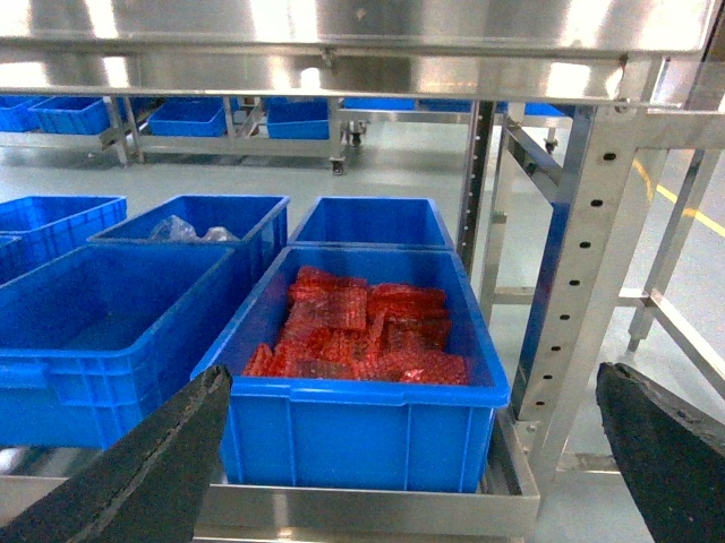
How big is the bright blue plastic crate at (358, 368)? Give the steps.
Physical size ≈ 34.4 cm
Edges: (200, 363), (503, 373)
Size in the image = sqrt((503 - 200)^2 + (373 - 363)^2) = 303 px
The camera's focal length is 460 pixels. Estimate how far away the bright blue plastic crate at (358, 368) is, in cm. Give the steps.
Depth = focal length * physical size / size in the image = 460 * 34.4 / 303 = 52.2 cm
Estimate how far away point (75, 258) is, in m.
0.885
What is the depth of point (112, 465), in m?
0.069
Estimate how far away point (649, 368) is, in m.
1.296
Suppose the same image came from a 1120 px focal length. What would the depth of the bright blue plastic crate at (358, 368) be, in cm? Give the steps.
Depth = focal length * physical size / size in the image = 1120 * 34.4 / 303 = 127.2 cm
